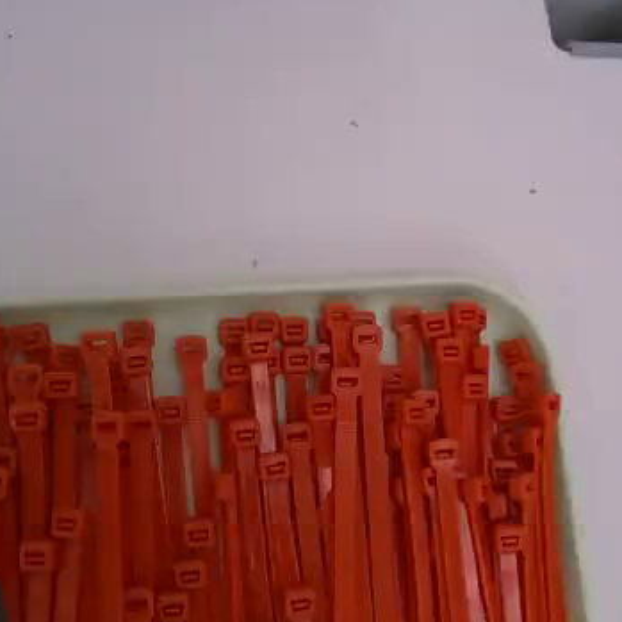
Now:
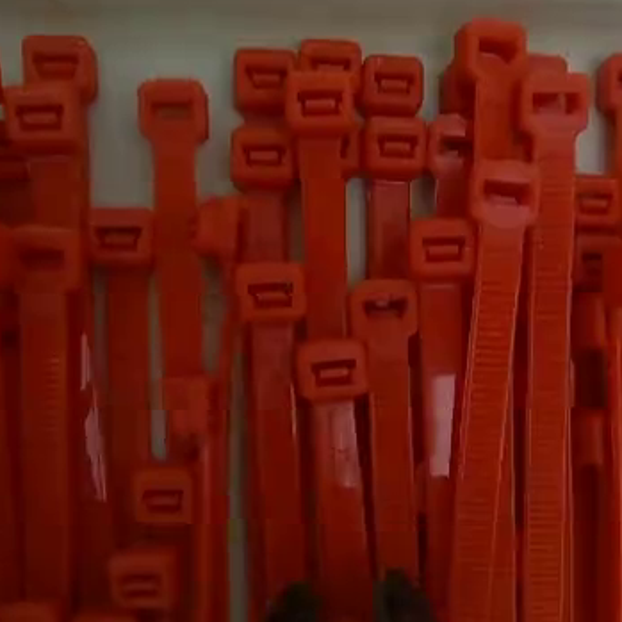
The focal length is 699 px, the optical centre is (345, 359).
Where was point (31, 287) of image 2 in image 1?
[133, 439]
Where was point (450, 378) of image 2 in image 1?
[329, 467]
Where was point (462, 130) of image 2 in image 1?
[328, 350]
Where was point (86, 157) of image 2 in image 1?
[152, 375]
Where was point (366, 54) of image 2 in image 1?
[281, 316]
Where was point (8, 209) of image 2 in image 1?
[117, 402]
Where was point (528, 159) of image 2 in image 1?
[357, 365]
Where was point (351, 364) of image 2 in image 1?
[284, 463]
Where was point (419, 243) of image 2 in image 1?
[310, 406]
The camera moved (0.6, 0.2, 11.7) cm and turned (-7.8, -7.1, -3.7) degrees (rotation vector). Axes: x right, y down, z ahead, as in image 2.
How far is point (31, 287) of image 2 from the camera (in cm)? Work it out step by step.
Same point in image 1: (133, 439)
Lens distortion: small
With the camera's turn undone = (133, 439) rotated by (7.8, 7.1, 3.7) degrees = (224, 332)
Shift in x = 224 - 31 = 193 px
Pixels from centre = 224 - 345 = -121 px
Depth = (focal length * move right - pixels from centre * move ahead) / shift = (699 * 0.6 - (-121) * 11.7) / 193 = (419.4 - (-1415.7)) / 193 = 1835.1 / 193 = 9.5 cm
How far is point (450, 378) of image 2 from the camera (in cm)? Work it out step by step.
Same point in image 1: (329, 467)
Lens distortion: small
With the camera's turn undone = (329, 467) rotated by (7.8, 7.1, 3.7) degrees = (412, 373)
Shift in x = 412 - 450 = -38 px
Pixels from centre = 412 - 345 = 67 px
Depth = (focal length * move right - pixels from centre * move ahead) / shift = (699 * 0.6 - 67 * 11.7) / (-38) = (419.4 - 783.9) / (-38) = -364.5 / (-38) = 9.6 cm
